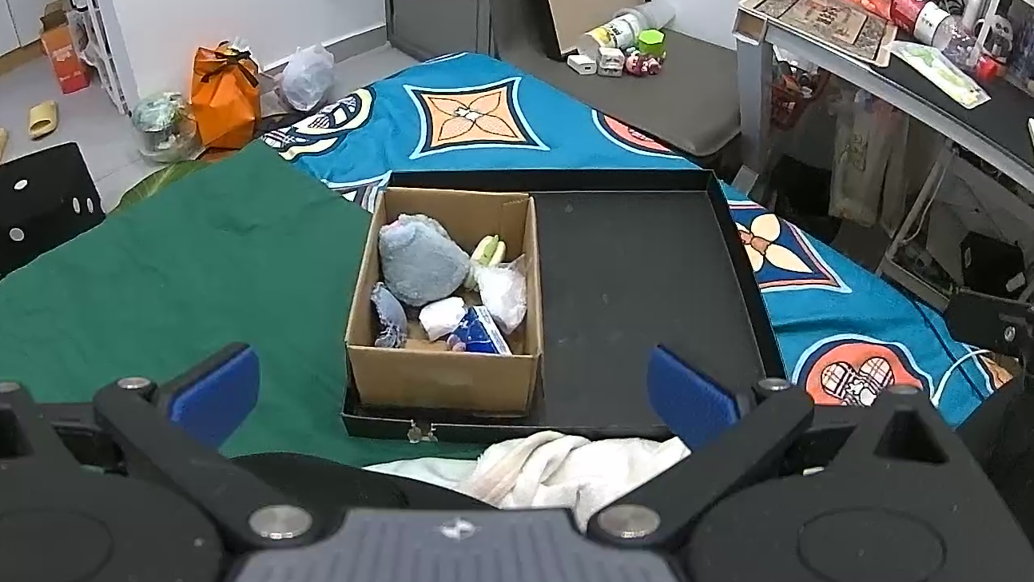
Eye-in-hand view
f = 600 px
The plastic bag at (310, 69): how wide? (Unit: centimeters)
Just about 14.3 cm.
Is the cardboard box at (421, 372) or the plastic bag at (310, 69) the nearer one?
The cardboard box is closer.
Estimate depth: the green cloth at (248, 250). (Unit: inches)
The camera is 25.6 in from the green cloth at (248, 250).
